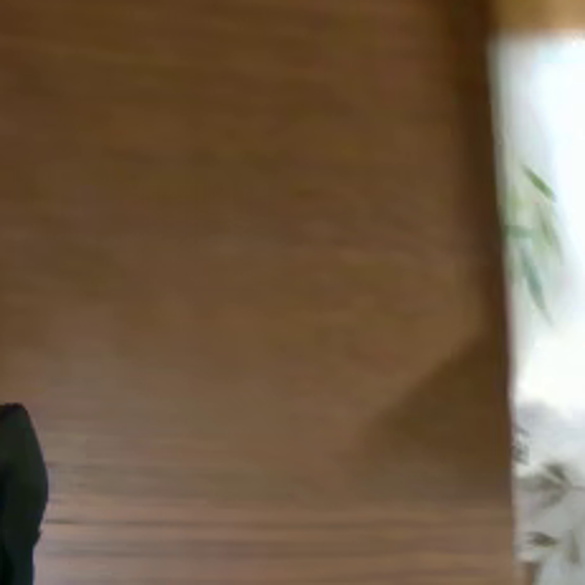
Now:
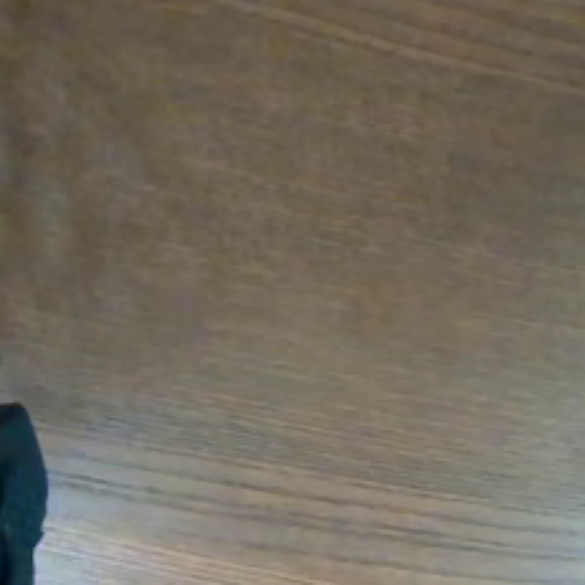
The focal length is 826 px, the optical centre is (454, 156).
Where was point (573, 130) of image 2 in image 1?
[299, 112]
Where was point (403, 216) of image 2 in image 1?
[150, 225]
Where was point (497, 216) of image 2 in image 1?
[242, 211]
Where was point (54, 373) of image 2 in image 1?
out of view
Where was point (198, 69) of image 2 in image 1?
out of view
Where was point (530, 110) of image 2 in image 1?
[252, 99]
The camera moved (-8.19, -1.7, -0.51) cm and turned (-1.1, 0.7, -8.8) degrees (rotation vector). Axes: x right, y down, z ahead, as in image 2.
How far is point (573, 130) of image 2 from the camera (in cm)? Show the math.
Match in image 1: (299, 112)
Lens distortion: small
With the camera's turn undone = (299, 112) rotated by (1.1, -0.7, 8.8) degrees = (298, 72)
Disparity in x = 298 - 573 = -275 px
Pixels from centre = 298 - 454 = -156 px
Depth = (focal length * move right - pixels from centre * move ahead) / disparity = (826 * (-8.19) - (-156) * (-0.51)) / (-275) = (-6764.94 - 79.56) / (-275) = -6844.5 / (-275) = 24.9 cm
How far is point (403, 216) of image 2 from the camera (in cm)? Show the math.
Match in image 1: (150, 225)
Lens distortion: small
With the camera's turn undone = (150, 225) rotated by (1.1, -0.7, 8.8) degrees = (133, 161)
Disparity in x = 133 - 403 = -270 px
Pixels from centre = 133 - 454 = -321 px
Depth = (focal length * move right - pixels from centre * move ahead) / disparity = (826 * (-8.19) - (-321) * (-0.51)) / (-270) = (-6764.94 - 163.71) / (-270) = -6928.65 / (-270) = 25.7 cm
